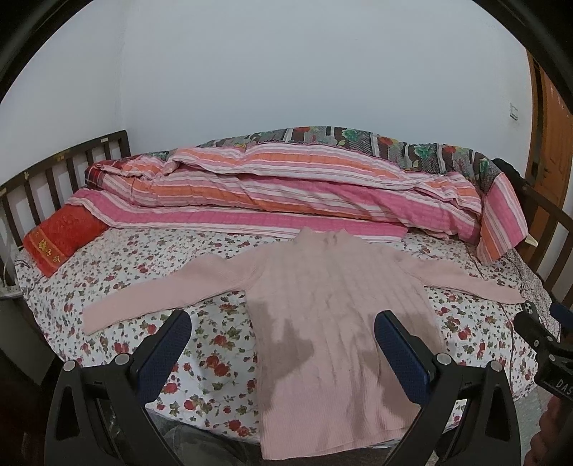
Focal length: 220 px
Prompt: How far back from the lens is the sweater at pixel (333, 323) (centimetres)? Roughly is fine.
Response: The sweater at pixel (333, 323) sits about 35 cm away.

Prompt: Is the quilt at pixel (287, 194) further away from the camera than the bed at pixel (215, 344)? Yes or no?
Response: yes

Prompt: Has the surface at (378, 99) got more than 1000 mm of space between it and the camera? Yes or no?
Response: no

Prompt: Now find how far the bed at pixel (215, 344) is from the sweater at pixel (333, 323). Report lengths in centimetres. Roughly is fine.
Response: approx 20 cm

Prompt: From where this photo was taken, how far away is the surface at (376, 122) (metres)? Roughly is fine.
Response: It's roughly 0.68 m from the lens.

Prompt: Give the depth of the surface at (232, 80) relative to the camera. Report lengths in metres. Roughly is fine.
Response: It's about 0.71 m away.

